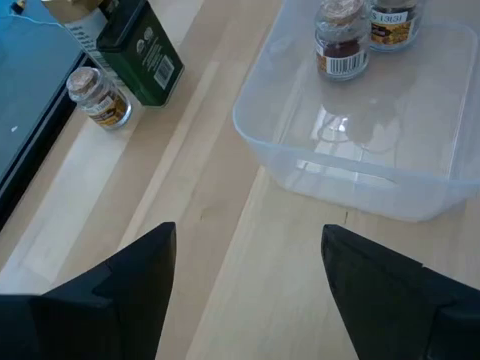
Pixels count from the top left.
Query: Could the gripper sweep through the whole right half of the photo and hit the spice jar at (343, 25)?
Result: yes
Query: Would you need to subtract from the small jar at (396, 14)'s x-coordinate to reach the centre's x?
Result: yes
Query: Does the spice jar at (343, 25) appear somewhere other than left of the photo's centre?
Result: yes
